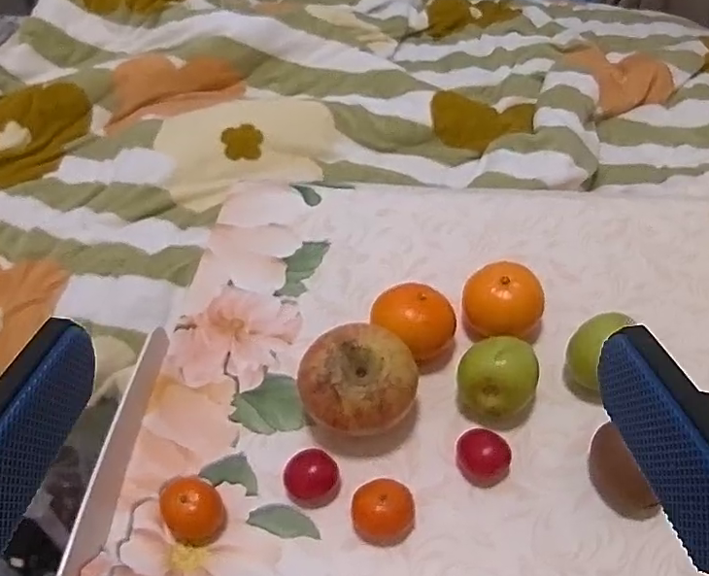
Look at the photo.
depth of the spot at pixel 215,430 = 39 centimeters
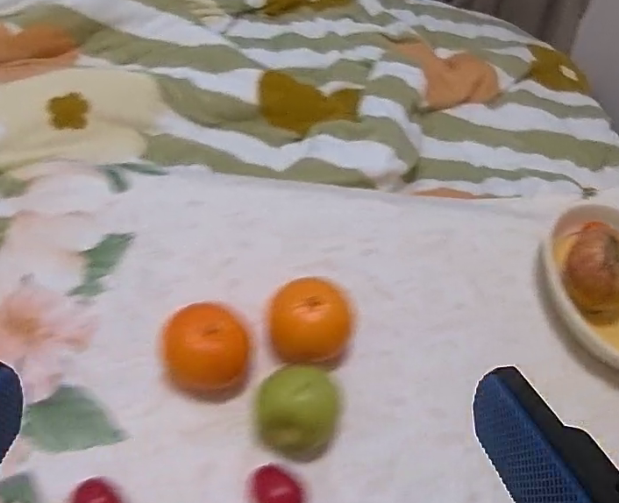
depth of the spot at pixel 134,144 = 76 centimeters
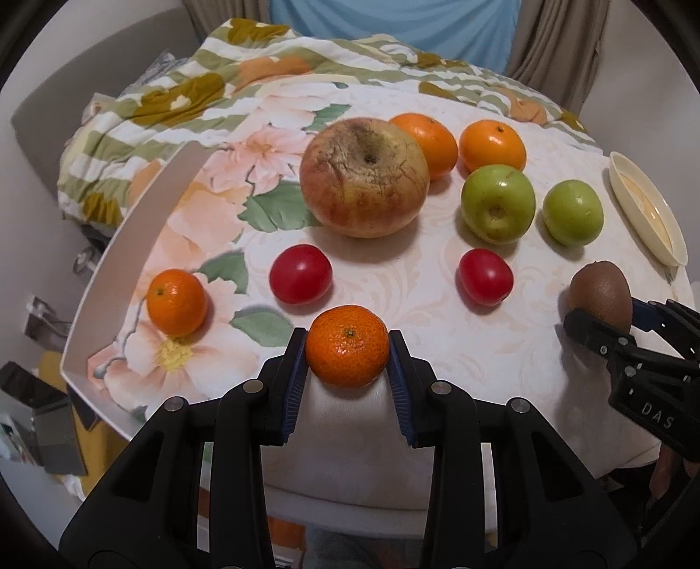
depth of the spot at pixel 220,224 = 17 centimeters
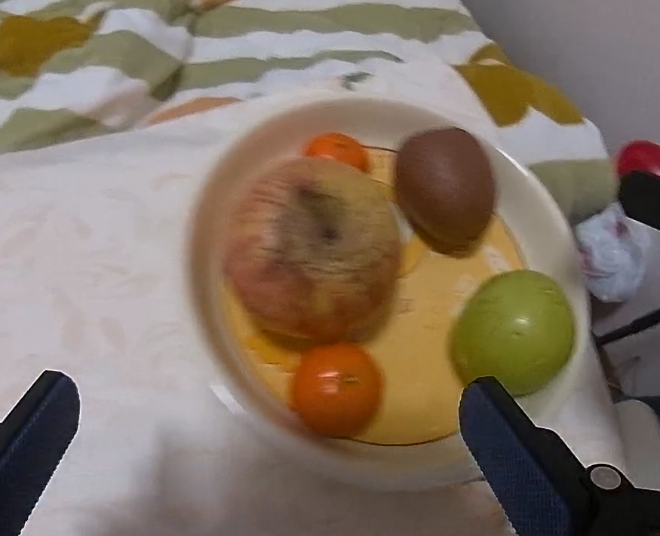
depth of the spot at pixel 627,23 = 55 centimeters
